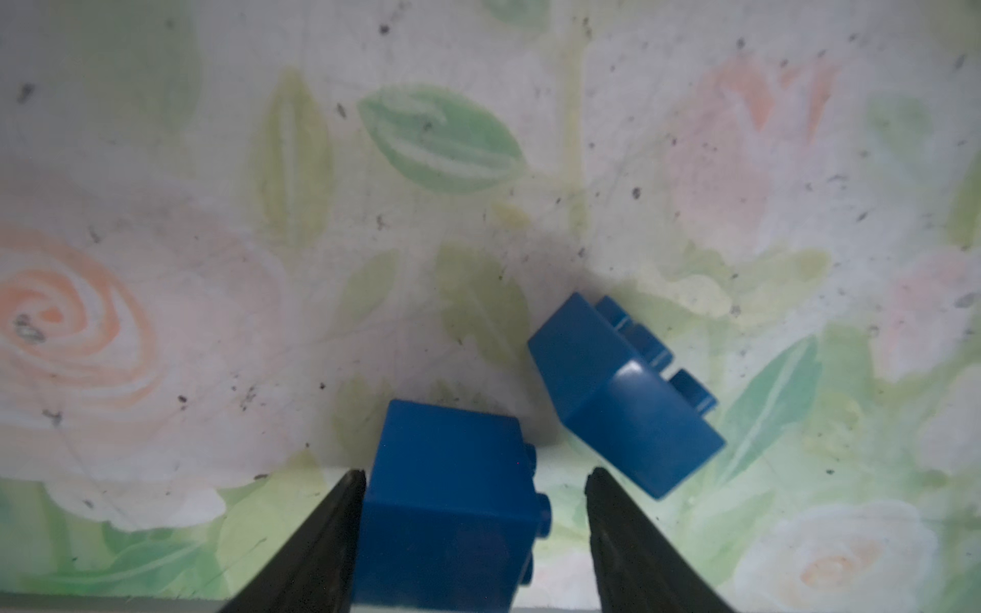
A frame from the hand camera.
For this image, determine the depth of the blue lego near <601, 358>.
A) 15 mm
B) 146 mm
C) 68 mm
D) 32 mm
C

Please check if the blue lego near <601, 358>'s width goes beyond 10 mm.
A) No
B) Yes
B

